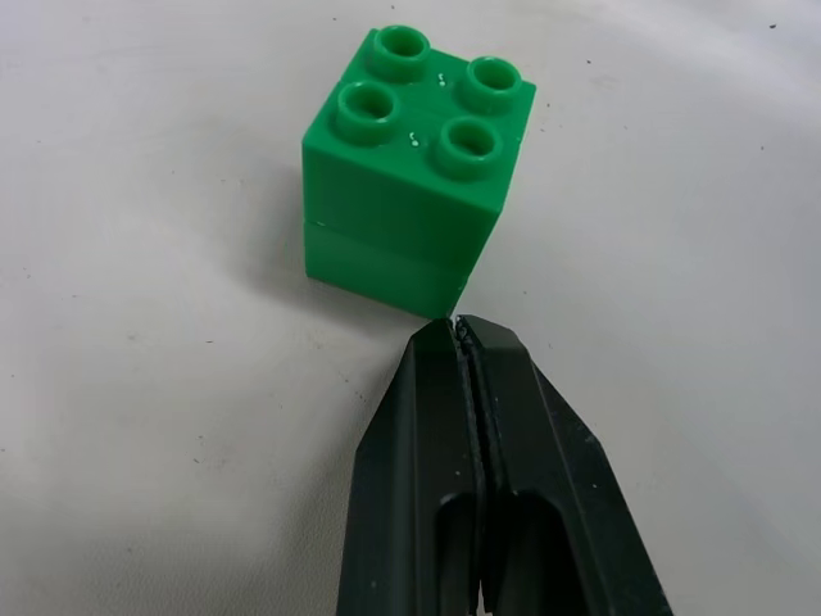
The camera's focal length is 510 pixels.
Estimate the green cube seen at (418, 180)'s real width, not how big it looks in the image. Something like 0.033 metres.
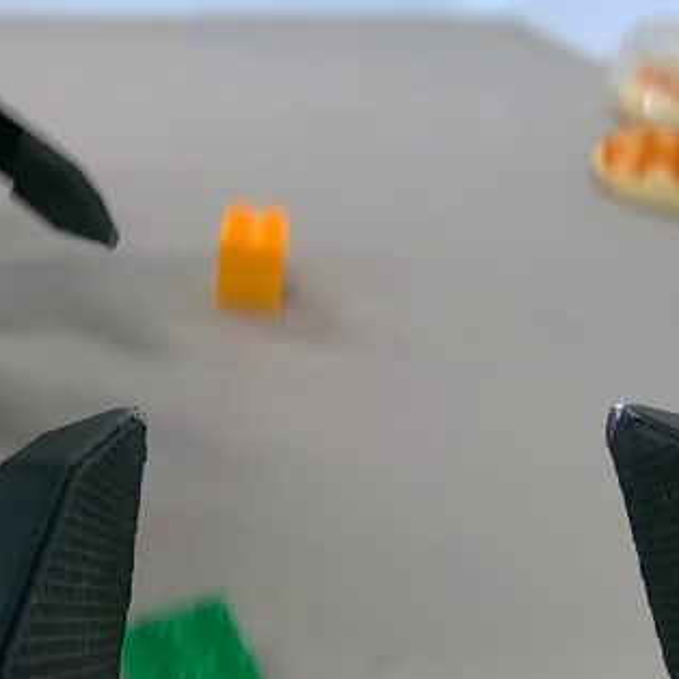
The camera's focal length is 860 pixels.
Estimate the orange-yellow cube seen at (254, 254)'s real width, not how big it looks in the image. Something like 0.032 metres.
